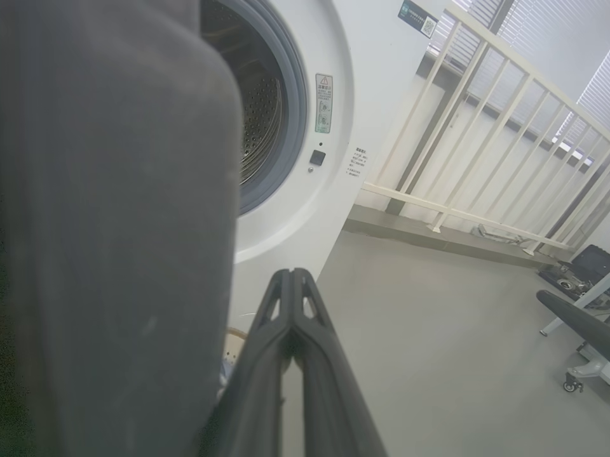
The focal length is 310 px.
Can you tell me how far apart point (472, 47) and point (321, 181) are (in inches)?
56.25

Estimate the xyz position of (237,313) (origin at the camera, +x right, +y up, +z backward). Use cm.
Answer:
(-13.3, -17.0, -61.1)

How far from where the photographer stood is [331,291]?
42.00 inches

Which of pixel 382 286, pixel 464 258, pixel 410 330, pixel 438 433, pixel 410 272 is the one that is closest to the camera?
pixel 438 433

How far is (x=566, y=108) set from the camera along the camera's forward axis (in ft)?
5.76

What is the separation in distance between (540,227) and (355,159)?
2.37m

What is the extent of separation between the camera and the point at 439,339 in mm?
1046

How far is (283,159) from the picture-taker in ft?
1.67

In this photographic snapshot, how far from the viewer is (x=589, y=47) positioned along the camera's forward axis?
1.83m

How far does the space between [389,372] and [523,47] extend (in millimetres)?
1870

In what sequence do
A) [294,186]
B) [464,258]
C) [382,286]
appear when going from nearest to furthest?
[294,186], [382,286], [464,258]

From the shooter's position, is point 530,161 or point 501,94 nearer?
point 501,94

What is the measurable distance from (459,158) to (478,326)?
964 mm

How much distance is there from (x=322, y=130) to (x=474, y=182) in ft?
5.47

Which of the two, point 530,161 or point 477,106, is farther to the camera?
point 530,161

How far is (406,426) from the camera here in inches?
26.89

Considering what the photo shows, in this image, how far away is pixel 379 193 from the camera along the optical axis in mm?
1778

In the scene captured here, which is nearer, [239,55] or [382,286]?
[239,55]

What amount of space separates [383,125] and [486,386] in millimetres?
860

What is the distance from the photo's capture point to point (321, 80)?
0.47 metres

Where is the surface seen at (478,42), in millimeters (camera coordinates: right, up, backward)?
(802, 858, -1475)

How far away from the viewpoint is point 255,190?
1.704ft

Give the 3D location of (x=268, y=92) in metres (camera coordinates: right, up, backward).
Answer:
(-0.052, 0.192, -0.455)
